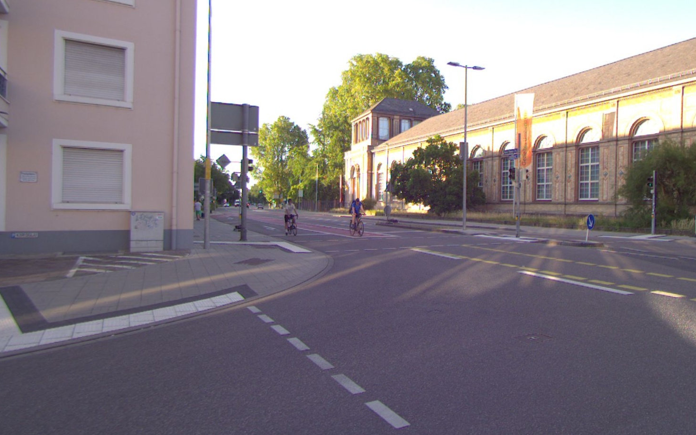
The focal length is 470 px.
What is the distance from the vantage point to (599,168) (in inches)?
1383

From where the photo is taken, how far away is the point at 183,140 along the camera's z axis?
13.8 meters

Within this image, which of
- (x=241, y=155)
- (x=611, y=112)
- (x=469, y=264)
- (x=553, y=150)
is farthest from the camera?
(x=553, y=150)

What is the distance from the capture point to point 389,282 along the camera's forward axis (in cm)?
912

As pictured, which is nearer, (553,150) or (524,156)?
(524,156)

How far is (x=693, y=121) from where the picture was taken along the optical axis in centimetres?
2841

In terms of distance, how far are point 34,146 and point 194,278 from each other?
6.50 m

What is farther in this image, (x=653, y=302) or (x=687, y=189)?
(x=687, y=189)

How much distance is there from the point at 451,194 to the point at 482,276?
37041 millimetres

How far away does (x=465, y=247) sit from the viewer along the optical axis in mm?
15087

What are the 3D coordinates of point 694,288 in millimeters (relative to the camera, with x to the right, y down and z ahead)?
(6230, 1241, 7881)

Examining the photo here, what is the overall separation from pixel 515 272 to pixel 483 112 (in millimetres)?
45298

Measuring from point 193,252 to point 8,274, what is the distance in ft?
13.3

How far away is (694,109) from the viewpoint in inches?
1115

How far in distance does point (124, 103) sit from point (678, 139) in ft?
90.3

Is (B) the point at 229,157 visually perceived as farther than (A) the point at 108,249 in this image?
Yes

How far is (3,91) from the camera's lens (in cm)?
1210

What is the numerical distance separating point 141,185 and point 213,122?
5497 millimetres

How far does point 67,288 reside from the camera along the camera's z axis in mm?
7994

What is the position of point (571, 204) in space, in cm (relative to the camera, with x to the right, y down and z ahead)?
(1880, -102, 3765)

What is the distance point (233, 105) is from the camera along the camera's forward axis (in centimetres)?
1840

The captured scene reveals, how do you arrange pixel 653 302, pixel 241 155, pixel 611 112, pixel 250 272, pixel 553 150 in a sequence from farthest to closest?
pixel 553 150 → pixel 611 112 → pixel 241 155 → pixel 250 272 → pixel 653 302

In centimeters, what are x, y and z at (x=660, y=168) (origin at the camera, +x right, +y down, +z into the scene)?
(1881, -280, 2636)
